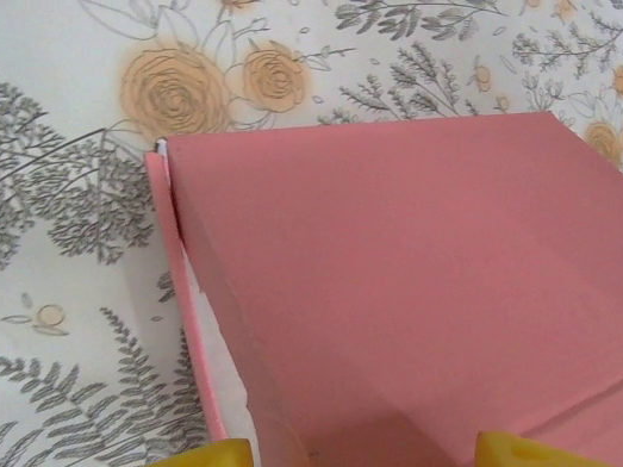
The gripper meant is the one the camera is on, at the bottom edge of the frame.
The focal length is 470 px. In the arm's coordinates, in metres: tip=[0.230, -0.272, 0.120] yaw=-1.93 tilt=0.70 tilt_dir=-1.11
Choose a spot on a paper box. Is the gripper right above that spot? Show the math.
Paper box: at (422, 285)
Going straight down, the gripper lands at: (341, 445)
Gap right in the picture ≈ 0.037 m
Gap up in the picture ≈ 0.035 m
Picture right, in the arm's axes = (cos(yaw), sin(yaw)) = (cos(-1.93), sin(-1.93)) = (-0.352, -0.936)
Picture up, in the arm's axes = (-sin(yaw), cos(yaw)) = (0.936, -0.352)
Move = gap right * picture right + gap up * picture up = 0.037 * (-0.352, -0.936) + 0.035 * (0.936, -0.352) = (0.020, -0.047) m
New position = tip + move = (0.230, -0.272) + (0.020, -0.047) = (0.250, -0.319) m
Length of the move = sqrt(0.020^2 + (-0.047)^2) = 0.051 m
Lined up (within 0.02 m)? 0.051 >= 0.02, so no
